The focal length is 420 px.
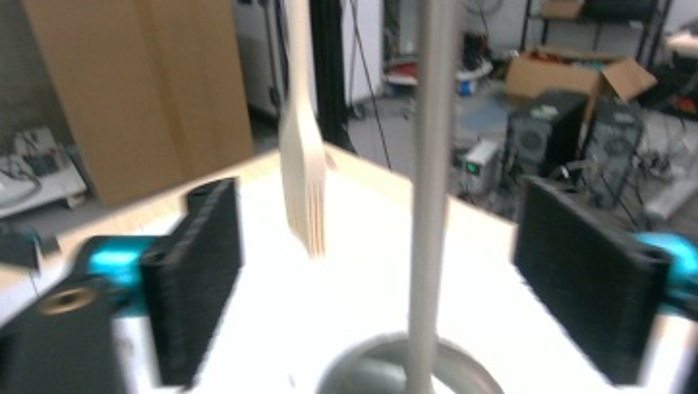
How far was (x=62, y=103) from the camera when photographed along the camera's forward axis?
154.8 cm

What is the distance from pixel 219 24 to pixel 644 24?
2.511 meters

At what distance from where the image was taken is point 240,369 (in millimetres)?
343

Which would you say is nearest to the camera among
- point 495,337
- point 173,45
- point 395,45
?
point 495,337

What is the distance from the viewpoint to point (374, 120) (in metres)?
2.661

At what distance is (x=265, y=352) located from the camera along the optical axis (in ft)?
1.171

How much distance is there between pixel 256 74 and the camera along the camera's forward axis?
7.777 ft

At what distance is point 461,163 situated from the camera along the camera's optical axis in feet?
6.955

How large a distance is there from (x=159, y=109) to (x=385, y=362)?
1.763 m

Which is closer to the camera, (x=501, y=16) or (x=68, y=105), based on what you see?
(x=68, y=105)

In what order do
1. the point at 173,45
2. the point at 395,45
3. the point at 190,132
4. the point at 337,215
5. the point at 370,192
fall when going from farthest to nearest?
1. the point at 395,45
2. the point at 190,132
3. the point at 173,45
4. the point at 370,192
5. the point at 337,215

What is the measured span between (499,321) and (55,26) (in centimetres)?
174.9

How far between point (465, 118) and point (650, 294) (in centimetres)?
270.5

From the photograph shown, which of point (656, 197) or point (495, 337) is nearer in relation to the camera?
point (495, 337)

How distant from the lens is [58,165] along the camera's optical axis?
74.66 inches

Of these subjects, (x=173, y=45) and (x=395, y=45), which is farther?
(x=395, y=45)

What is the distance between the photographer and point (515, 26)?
133.92 inches

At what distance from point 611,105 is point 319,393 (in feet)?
5.927

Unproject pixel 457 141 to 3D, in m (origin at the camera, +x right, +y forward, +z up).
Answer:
(0.597, 2.348, 0.307)

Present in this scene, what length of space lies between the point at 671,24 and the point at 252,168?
301.1 centimetres

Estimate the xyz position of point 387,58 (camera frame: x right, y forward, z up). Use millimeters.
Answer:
(280, 3078, 1017)

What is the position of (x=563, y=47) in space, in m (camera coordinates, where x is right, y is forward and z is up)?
(1.623, 3.205, 1.138)

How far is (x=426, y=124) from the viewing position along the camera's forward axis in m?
0.192
